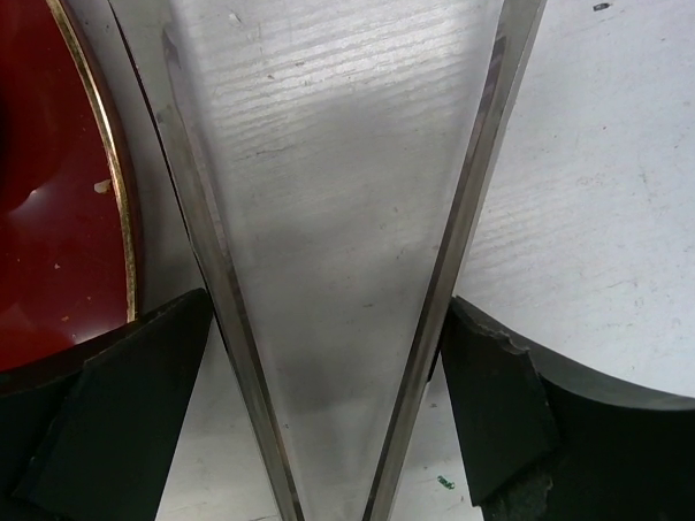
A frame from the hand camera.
What's the approach-axis offset to the plate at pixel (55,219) from the fingertips? Answer in inches.
Answer: 0.6
In this wrist-cam shot, is the plate right of the fingers? Write 1 for yes and 0 for no.
Answer: 0
